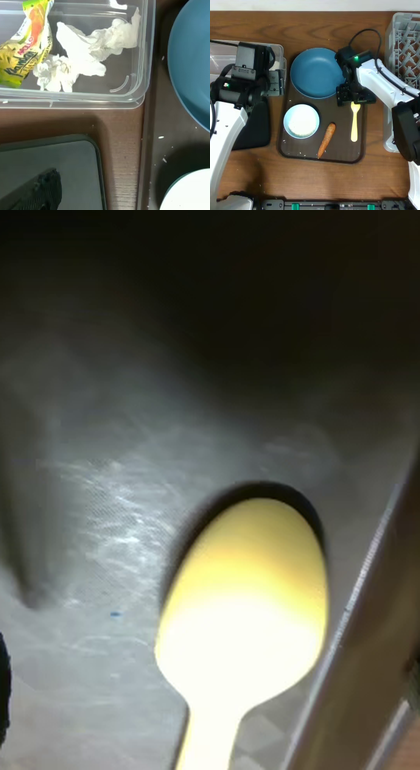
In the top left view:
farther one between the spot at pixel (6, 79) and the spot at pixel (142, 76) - The spot at pixel (6, 79)
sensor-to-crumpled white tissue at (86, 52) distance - 26.1 cm
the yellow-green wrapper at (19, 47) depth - 27.4 cm
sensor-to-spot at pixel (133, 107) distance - 29.2 cm
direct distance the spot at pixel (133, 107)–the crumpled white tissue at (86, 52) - 9.1 cm
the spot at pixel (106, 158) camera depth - 29.2 cm
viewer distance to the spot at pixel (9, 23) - 31.9 cm
